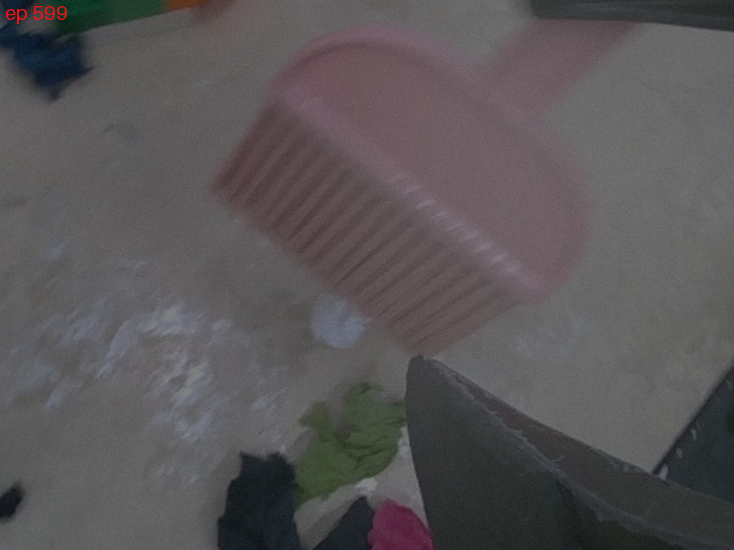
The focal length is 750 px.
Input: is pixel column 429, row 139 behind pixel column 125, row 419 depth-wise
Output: No
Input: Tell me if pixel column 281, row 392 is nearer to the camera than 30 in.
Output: Yes
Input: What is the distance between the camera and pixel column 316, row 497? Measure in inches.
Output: The camera is 15.0 in from pixel column 316, row 497.
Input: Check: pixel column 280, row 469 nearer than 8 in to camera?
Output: No
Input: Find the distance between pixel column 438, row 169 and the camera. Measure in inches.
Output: Its depth is about 9.8 in.
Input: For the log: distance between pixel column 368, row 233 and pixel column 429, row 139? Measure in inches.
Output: My estimate is 1.9 in.
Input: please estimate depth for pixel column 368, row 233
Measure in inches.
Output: About 10.9 in from the camera.
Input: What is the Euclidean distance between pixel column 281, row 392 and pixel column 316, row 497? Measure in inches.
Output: Looks like 2.1 in.
